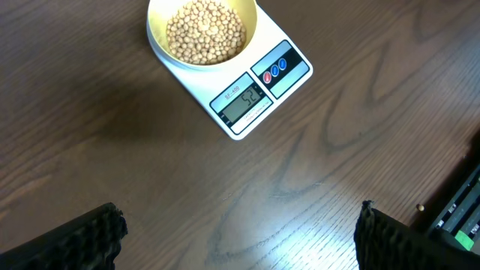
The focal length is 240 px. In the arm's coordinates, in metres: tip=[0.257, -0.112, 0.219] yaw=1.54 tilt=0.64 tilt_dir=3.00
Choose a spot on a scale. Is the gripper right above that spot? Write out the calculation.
Scale: at (241, 92)
Spot straight below the gripper: (226, 192)
Gap right in the picture ≈ 0.016 m
Gap up in the picture ≈ 0.130 m
Picture right, in the arm's axes = (cos(yaw), sin(yaw)) = (cos(1.54), sin(1.54)) = (0.031, 1.000)
Picture up, in the arm's axes = (-sin(yaw), cos(yaw)) = (-1.000, 0.031)
Move = gap right × picture right + gap up × picture up = 0.016 × (0.031, 1.000) + 0.130 × (-1.000, 0.031) = (-0.130, 0.020) m
New position = tip + move = (0.257, -0.112) + (-0.130, 0.020) = (0.127, -0.092) m
Length of the move = √((-0.130)² + 0.020²) = 0.132 m
Lined up (within 0.02 m)? 0.132 ≥ 0.02, so no
